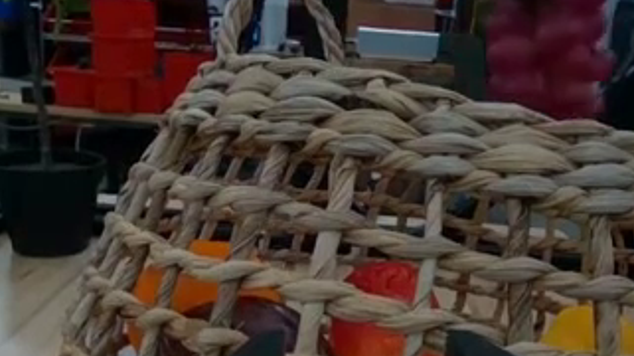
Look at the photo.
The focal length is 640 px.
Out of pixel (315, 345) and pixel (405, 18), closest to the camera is pixel (315, 345).
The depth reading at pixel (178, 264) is 0.20m.
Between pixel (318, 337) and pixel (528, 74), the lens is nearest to pixel (318, 337).
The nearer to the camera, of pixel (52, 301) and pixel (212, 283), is pixel (212, 283).
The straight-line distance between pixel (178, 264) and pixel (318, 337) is 0.05m.
